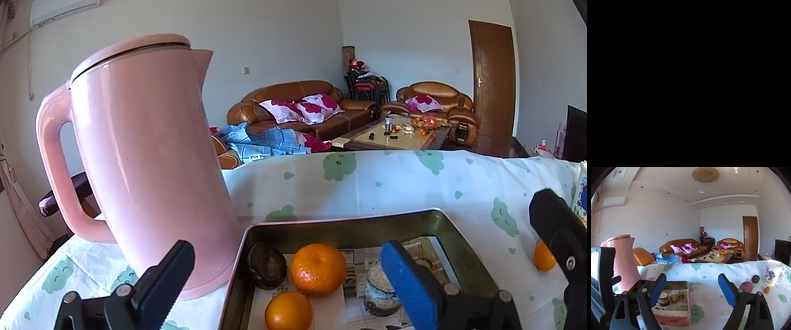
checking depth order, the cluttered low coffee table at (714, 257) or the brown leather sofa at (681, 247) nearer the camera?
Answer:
the cluttered low coffee table
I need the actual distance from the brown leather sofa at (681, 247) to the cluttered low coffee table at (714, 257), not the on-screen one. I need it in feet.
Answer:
4.2 feet
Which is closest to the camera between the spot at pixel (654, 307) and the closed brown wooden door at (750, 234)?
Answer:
the spot at pixel (654, 307)
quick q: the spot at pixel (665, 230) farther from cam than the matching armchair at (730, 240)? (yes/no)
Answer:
no
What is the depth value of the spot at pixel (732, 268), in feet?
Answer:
1.0 feet
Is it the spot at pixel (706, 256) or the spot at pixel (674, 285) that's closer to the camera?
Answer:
the spot at pixel (674, 285)
